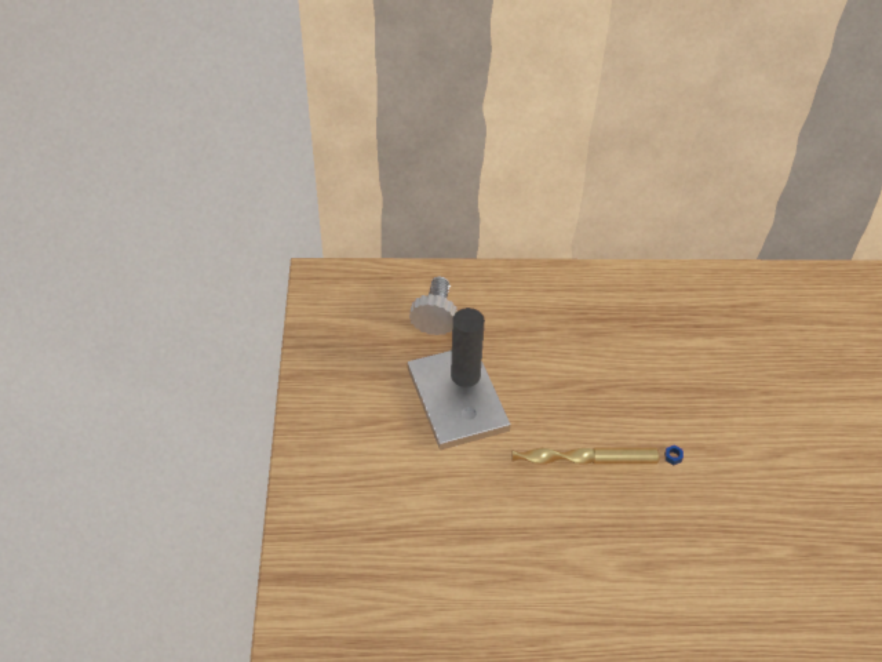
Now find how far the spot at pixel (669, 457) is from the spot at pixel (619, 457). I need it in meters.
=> roughly 0.038 m
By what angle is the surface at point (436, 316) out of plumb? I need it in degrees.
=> roughly 0 degrees
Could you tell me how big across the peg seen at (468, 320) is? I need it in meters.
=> roughly 0.024 m
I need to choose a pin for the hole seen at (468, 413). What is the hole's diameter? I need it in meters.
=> roughly 0.011 m
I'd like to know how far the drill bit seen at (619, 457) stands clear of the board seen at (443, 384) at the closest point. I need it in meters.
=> roughly 0.022 m
